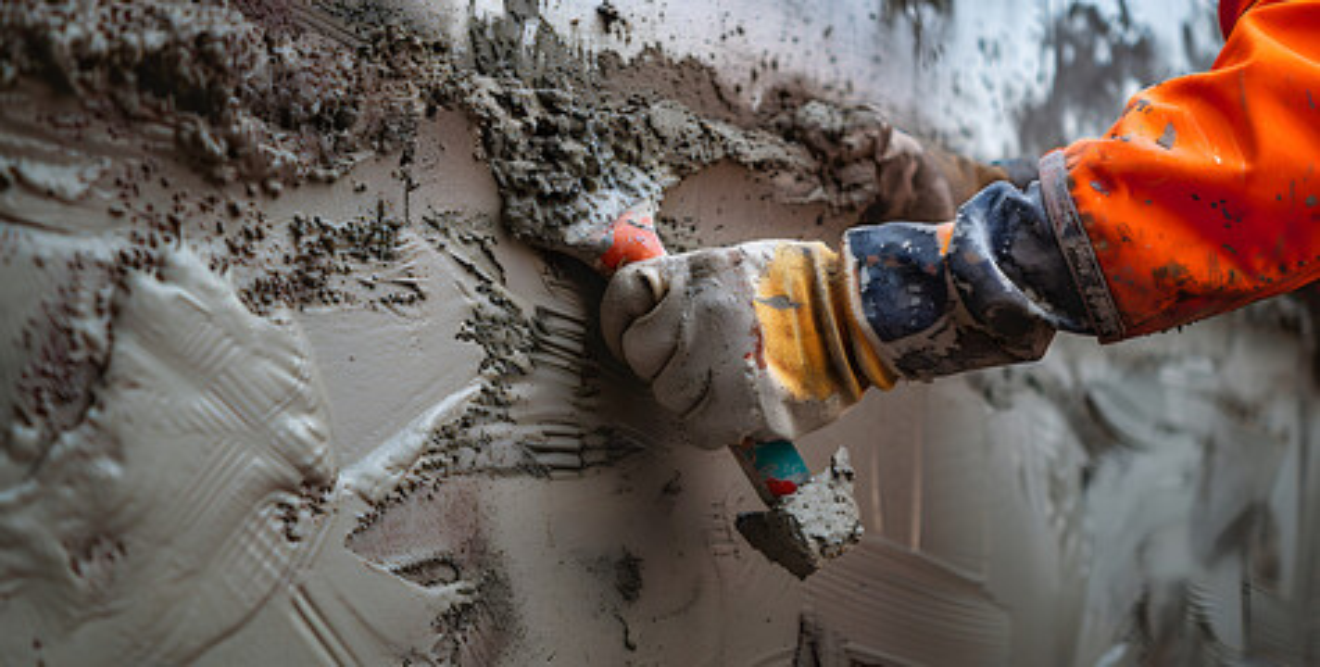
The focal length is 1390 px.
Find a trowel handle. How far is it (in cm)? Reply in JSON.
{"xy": [751, 454], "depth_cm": 64.6}
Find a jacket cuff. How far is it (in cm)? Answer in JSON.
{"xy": [1079, 248], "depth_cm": 60.2}
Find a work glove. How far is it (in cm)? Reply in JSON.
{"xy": [743, 337], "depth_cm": 62.0}
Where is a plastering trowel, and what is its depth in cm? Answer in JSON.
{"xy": [765, 465], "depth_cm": 63.9}
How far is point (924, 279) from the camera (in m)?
0.622
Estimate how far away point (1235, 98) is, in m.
0.600
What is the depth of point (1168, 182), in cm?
59.1
